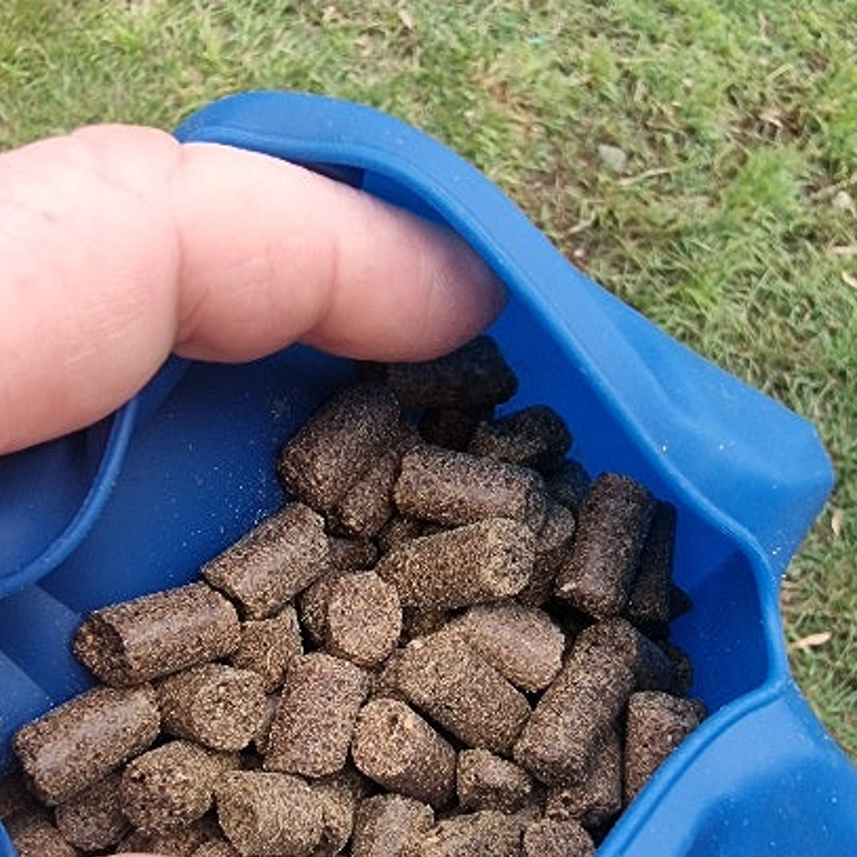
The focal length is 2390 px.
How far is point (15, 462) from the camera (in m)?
0.248
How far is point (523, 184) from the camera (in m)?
0.345
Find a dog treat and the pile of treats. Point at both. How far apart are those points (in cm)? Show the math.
Dog treat: at (580, 704), depth ≈ 26.8 cm
Pile of treats: at (386, 691), depth ≈ 27.7 cm
Offset across the image ≈ 2.2 cm
Depth offset = 27.7 − 26.8 = 0.9 cm
Distance = √(offset across the image² + depth offset²) = √(2.2² + 0.9²) = 2.4 cm
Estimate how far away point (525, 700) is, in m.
0.274
